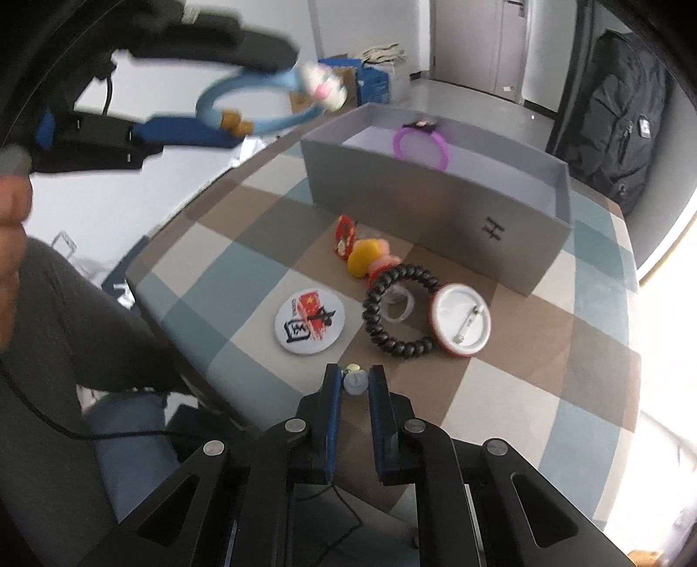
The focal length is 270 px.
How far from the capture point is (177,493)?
0.149 ft

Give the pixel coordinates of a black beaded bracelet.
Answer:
(399, 314)

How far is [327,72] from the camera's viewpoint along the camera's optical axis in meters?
0.069

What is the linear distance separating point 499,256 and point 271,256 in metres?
0.153

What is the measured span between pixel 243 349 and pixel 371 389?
0.280ft

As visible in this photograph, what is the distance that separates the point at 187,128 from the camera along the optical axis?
90 mm

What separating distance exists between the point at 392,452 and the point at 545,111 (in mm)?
2626

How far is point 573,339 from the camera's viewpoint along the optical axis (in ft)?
0.435

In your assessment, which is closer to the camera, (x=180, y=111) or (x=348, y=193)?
(x=348, y=193)

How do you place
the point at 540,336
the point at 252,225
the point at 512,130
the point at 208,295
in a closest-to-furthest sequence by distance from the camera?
the point at 540,336, the point at 208,295, the point at 252,225, the point at 512,130

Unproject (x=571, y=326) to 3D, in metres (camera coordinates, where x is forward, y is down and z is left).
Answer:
(0.137, 0.016, -0.145)

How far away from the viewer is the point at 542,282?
0.516ft

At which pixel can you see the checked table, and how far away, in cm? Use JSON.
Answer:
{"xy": [545, 393], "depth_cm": 11.9}

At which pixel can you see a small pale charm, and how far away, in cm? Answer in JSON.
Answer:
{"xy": [355, 380], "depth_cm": 11.8}

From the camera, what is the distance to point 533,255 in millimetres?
128

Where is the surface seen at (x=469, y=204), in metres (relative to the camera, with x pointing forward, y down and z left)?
(0.130, -0.054, -0.062)

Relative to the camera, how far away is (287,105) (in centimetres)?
95.8

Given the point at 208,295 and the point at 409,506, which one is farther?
the point at 208,295

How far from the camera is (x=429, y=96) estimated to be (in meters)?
1.457

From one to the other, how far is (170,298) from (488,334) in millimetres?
221
